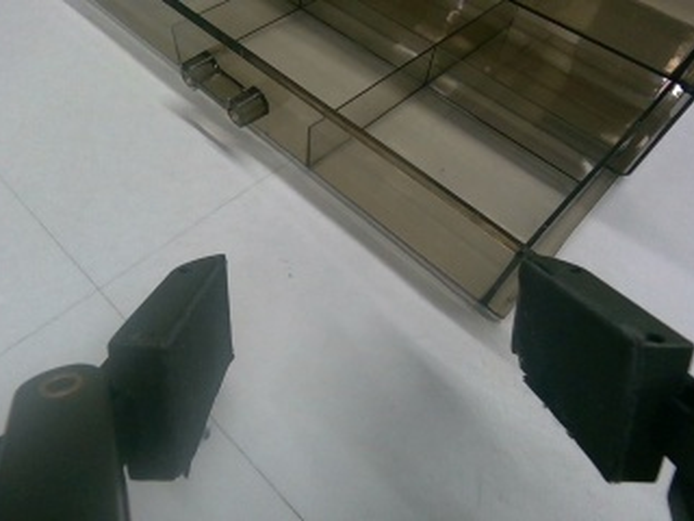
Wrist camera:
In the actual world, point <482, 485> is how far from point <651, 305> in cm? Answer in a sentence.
The vector from point <482, 485> to point <651, 305> has a length of 8.1 centimetres.
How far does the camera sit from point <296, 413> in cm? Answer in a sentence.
The depth of point <296, 413> is 11.8 centimetres.
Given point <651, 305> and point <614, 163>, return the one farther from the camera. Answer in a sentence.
Of the two, point <651, 305> and point <614, 163>, the farther is point <614, 163>.
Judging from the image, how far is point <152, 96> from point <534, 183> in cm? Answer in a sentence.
The distance from point <152, 96> to point <534, 183> is 14.4 centimetres.
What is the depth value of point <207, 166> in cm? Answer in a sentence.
The image puts point <207, 166> at a depth of 15.9 centimetres.
